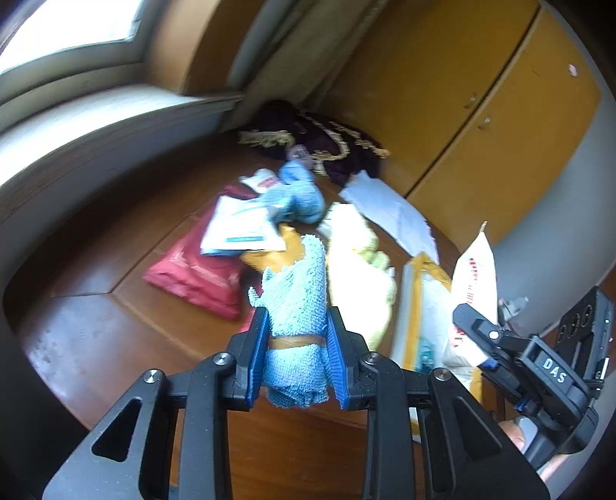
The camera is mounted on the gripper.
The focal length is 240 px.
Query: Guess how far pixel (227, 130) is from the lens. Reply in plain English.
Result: 41.6 cm, roughly.
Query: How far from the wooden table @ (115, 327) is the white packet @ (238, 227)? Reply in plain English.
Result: My estimate is 13.5 cm.
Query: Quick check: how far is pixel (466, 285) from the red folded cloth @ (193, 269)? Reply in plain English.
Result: It comes to 22.2 cm.
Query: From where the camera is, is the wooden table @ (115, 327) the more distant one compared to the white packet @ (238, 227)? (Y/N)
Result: N
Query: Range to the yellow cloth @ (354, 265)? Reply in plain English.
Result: Depth: 24.4 cm.
